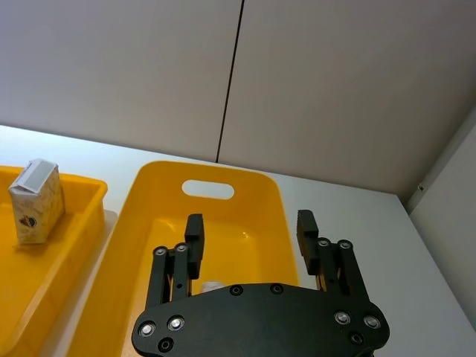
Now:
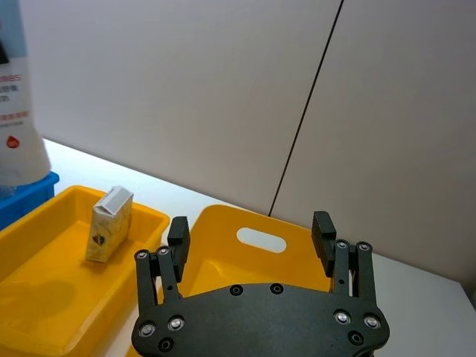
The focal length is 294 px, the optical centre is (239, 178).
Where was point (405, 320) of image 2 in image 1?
[352, 239]
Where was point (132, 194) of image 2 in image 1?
[56, 165]
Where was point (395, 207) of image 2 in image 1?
[337, 136]
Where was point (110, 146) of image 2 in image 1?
[23, 111]
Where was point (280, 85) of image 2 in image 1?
[204, 17]
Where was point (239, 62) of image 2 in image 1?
out of view
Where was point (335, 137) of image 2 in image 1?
[272, 71]
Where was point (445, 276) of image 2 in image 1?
[384, 192]
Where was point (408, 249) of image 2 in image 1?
[352, 173]
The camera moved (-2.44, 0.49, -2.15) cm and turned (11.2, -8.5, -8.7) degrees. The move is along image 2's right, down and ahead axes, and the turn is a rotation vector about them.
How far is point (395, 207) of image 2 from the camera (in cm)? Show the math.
In image 1: (337, 136)
Lens distortion: small
Corrected for the turn = (337, 136) rotated by (-11.2, 8.5, 8.7) degrees = (389, 212)
Disparity in x = 389 - 395 = -6 px, too small to triangulate
Depth ~ 57.6 cm
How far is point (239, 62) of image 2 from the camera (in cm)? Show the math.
In image 1: out of view, so can't triangulate
Depth ~ 51.8 cm
